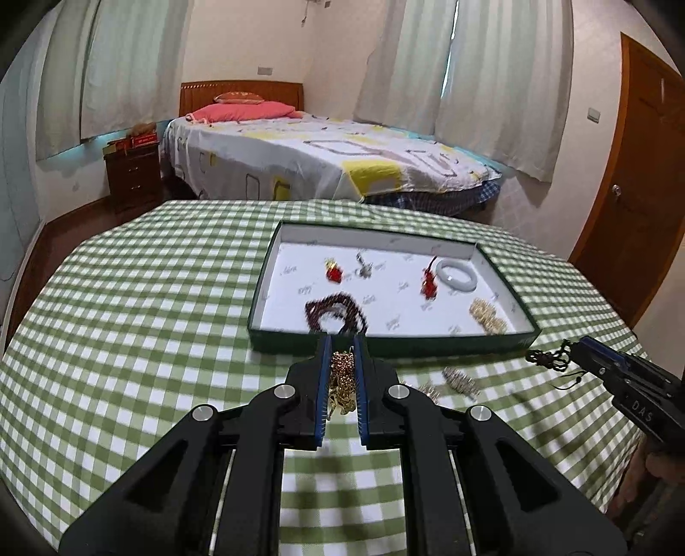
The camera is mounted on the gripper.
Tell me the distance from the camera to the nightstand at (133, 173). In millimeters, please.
1379
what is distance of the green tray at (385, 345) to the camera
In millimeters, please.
231
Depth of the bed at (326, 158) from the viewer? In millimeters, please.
613
